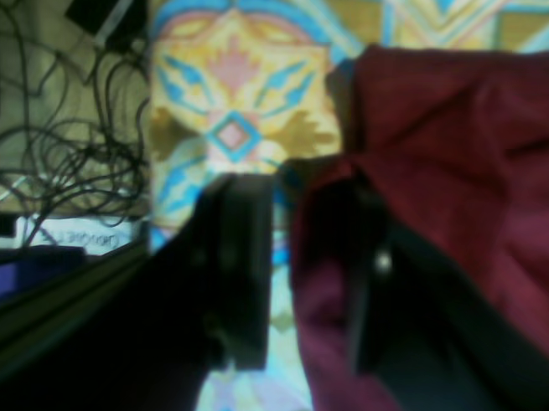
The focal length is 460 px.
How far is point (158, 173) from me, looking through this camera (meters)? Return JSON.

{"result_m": 0.144}

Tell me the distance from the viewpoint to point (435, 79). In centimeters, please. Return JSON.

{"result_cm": 13.8}

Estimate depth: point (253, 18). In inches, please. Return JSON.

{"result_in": 5.6}

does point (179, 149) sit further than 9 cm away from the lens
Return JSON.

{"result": true}

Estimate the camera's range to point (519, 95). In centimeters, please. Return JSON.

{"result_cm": 13.6}

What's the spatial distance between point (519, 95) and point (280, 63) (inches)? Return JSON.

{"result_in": 2.8}

